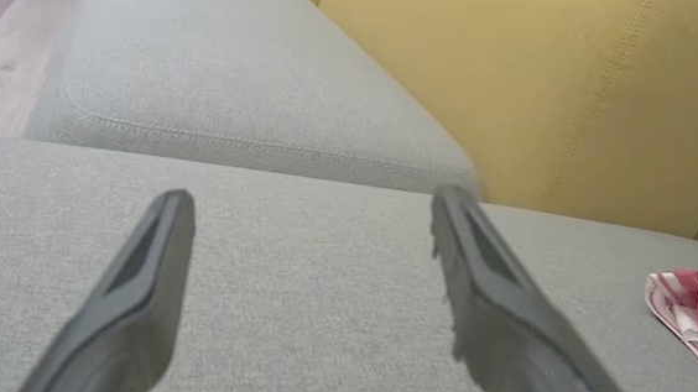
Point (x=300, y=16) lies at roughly 1.241 meters from the camera.
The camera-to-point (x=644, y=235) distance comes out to 0.694 meters.
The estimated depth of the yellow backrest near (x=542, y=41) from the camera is 0.821 meters.
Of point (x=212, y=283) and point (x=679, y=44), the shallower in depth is point (x=212, y=283).
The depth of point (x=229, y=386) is 0.292 meters.
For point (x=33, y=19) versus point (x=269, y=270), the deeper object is point (x=33, y=19).
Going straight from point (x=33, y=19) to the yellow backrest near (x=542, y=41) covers 1.631 meters.
